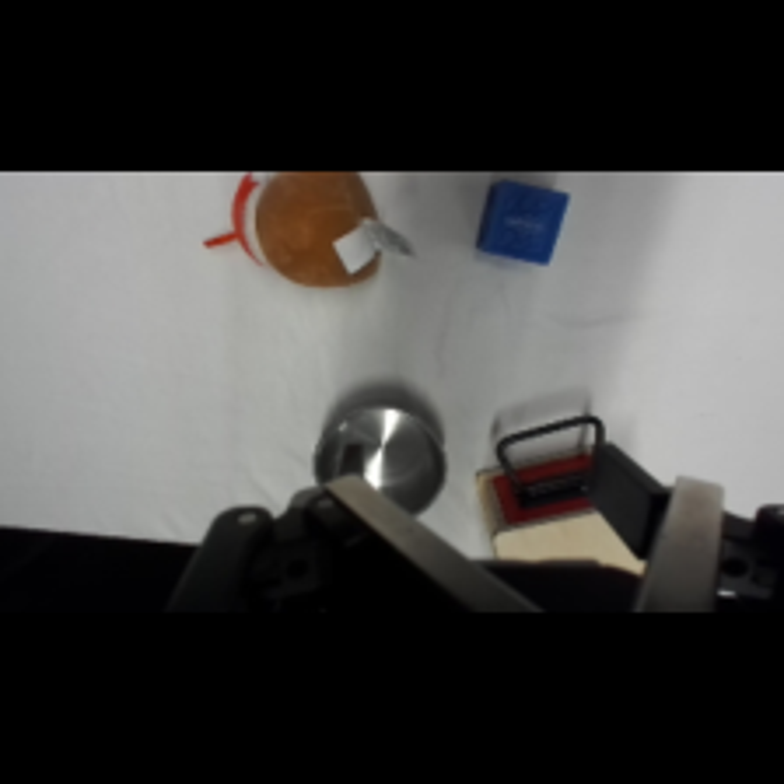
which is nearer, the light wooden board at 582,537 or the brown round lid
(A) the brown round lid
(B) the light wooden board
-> (A)
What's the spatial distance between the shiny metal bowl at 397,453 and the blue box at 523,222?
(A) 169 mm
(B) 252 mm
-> (B)
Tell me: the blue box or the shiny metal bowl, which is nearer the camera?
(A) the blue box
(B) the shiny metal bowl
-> (A)
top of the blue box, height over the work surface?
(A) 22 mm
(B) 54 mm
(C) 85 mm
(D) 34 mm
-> (B)
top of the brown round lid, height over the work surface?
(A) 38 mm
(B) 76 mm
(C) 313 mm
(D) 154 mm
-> (B)
